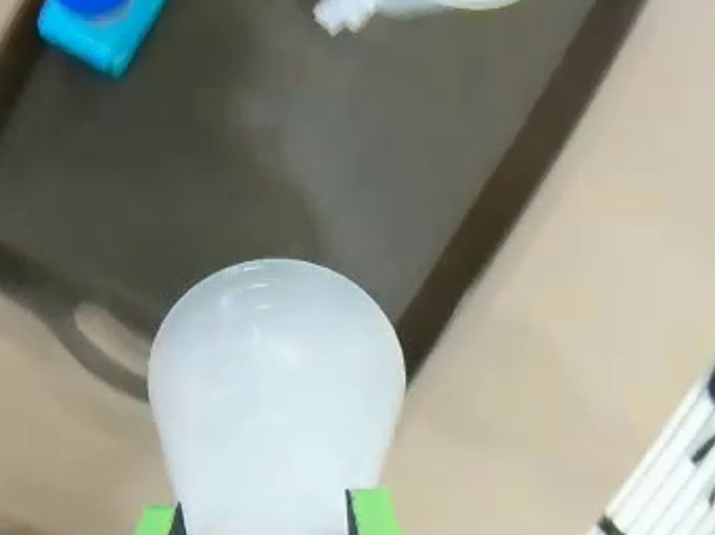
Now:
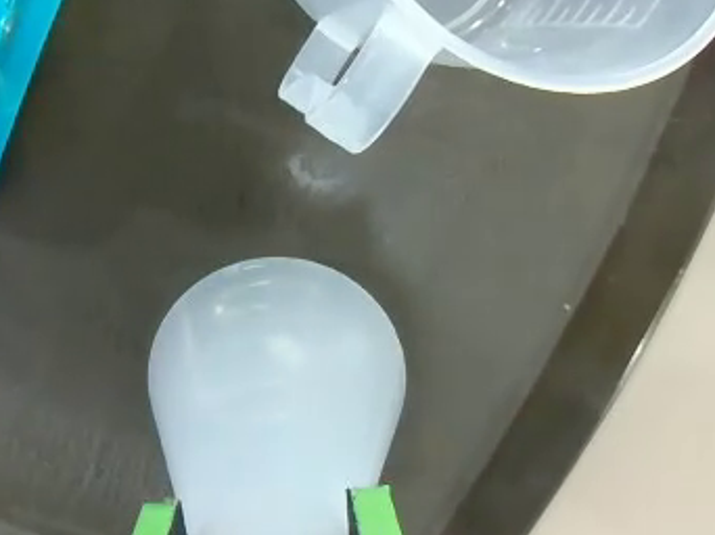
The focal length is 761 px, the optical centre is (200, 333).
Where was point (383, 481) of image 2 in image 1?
hidden
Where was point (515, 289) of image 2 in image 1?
[445, 166]
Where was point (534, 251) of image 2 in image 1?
[459, 144]
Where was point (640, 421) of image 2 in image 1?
[533, 282]
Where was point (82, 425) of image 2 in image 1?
[160, 217]
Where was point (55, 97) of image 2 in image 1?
[181, 6]
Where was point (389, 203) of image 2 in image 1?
[370, 99]
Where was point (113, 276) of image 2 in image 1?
[198, 119]
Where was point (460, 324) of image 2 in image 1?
[409, 184]
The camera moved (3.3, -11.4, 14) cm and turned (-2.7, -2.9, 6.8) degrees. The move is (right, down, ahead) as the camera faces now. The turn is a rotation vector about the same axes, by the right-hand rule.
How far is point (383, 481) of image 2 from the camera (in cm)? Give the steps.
Match in image 1: hidden, so can't triangulate
Depth ≈ 28.4 cm
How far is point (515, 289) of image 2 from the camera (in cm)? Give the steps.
Match in image 1: (445, 166)
Lens distortion: too large to triangulate
Depth ≈ 25.7 cm
